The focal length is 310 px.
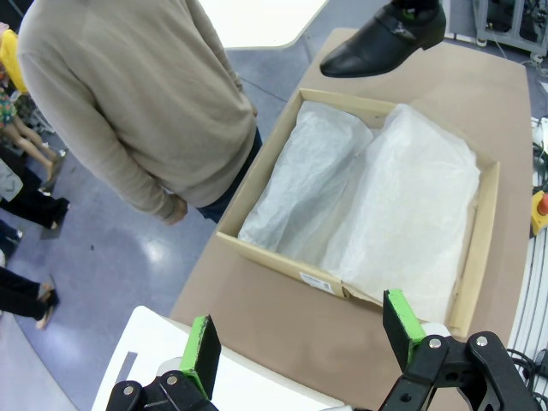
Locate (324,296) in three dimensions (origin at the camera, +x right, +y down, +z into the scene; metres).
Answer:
(0.086, 0.147, 0.514)

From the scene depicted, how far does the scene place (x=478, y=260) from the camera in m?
0.43

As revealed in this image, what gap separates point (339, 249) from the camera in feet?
1.47

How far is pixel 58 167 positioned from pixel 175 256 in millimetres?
2120

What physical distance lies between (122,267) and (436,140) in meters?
2.00

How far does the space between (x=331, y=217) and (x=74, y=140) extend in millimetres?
504

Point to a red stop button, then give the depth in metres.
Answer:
(539,213), 0.511 metres

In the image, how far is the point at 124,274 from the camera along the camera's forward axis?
6.193ft

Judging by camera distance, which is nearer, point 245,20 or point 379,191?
point 379,191

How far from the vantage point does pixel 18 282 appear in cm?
183.3

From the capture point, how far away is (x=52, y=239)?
233.3cm

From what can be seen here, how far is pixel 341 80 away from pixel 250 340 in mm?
635

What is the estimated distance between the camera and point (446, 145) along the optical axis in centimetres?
48.8

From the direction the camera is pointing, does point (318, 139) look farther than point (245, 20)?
No

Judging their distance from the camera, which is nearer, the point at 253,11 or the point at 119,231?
the point at 253,11

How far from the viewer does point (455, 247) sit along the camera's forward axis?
0.46m

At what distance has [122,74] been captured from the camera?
0.46 meters

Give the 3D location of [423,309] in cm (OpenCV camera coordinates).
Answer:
(22.6, 15.0, 42.0)
